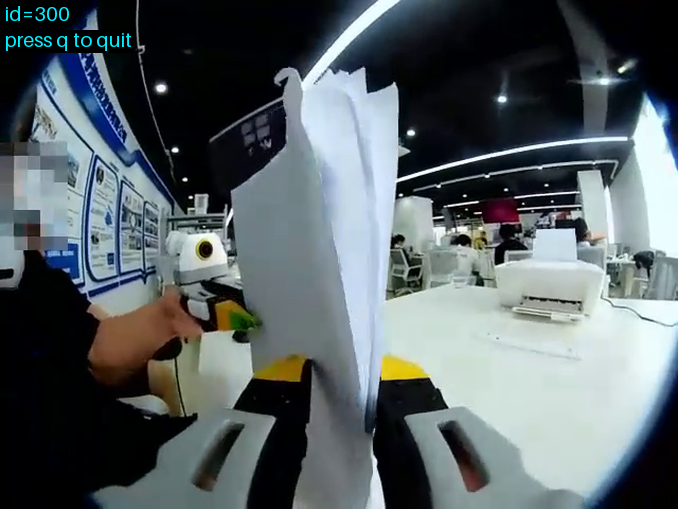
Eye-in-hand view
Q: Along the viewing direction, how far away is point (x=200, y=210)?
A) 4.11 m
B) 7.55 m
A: A
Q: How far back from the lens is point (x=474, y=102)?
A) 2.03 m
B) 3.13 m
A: A
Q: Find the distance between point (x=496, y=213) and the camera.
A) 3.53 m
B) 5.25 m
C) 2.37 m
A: C
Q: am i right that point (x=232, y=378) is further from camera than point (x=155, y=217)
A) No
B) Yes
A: A
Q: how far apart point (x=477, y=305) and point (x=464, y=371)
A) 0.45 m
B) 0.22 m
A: A
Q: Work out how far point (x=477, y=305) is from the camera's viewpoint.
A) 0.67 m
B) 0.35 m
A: A
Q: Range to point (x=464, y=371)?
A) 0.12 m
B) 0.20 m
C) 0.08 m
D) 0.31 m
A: D
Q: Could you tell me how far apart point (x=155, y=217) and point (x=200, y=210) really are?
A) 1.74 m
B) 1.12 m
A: B
